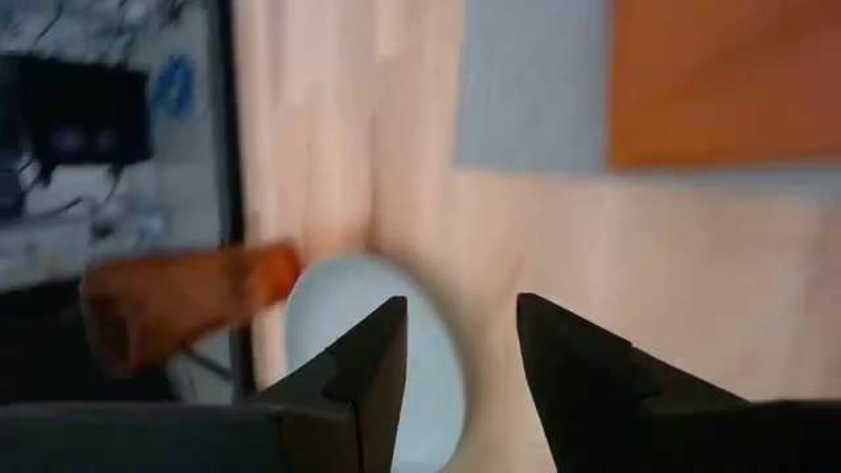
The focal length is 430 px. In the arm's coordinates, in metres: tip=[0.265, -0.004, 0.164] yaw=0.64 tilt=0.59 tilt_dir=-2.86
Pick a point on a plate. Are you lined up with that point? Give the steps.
Plate: at (346, 284)
Spot straight below the gripper: (598, 233)
Error right in the image ≈ -0.213 m
Error up in the image ≈ -0.062 m
Image right, in the arm's axes = (cos(yaw), sin(yaw)) = (cos(0.64), sin(0.64)) = (0.802, 0.597)
Image up, in the arm's axes = (-sin(yaw), cos(yaw)) = (-0.597, 0.802)
Move = error right × image right + error up × image up = -0.213 × (0.802, 0.597) + (-0.062) × (-0.597, 0.802) = (-0.134, -0.177) m
New position = tip + move = (0.265, -0.004) + (-0.134, -0.177) = (0.131, -0.181) m
Distance to move = √((-0.134)² + (-0.177)²) = 0.222 m
Lined up (within 0.02 m)? 0.222 ≥ 0.02, so no
